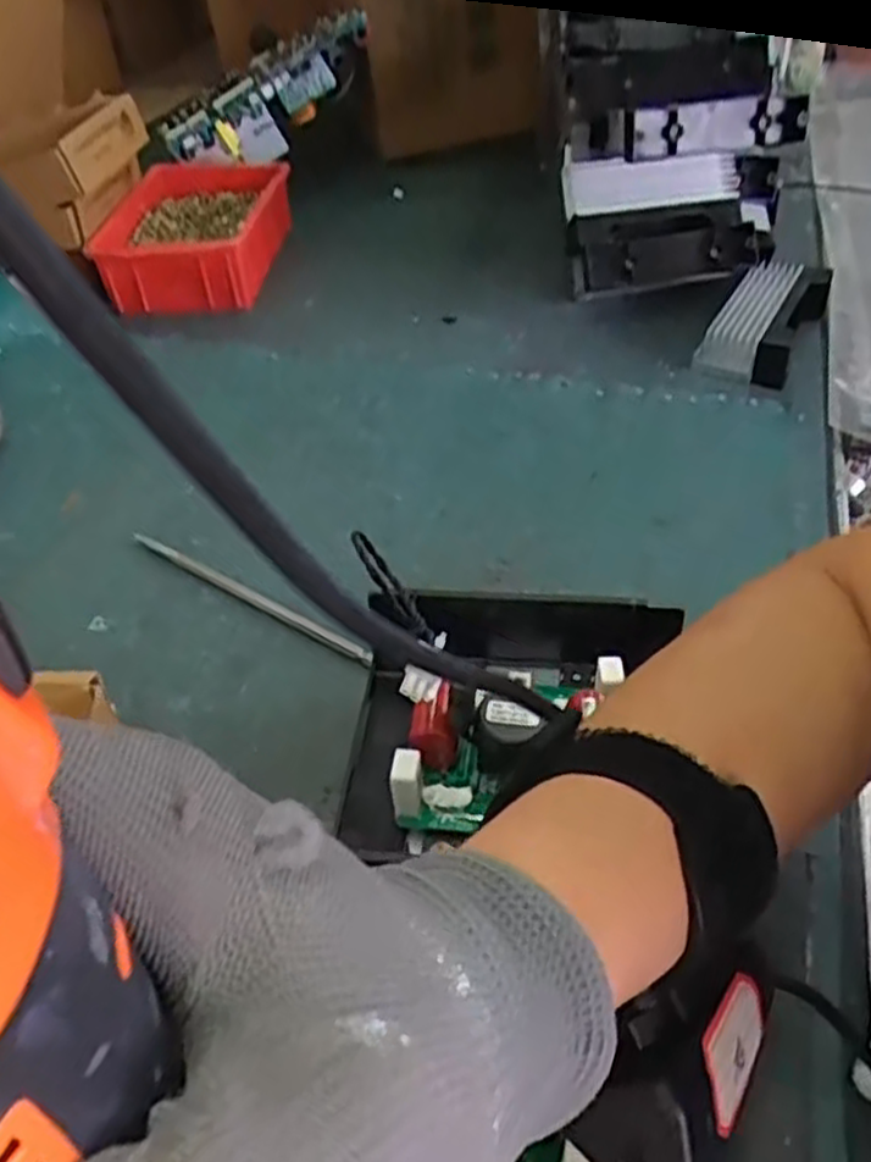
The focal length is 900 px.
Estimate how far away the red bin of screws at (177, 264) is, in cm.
81.6
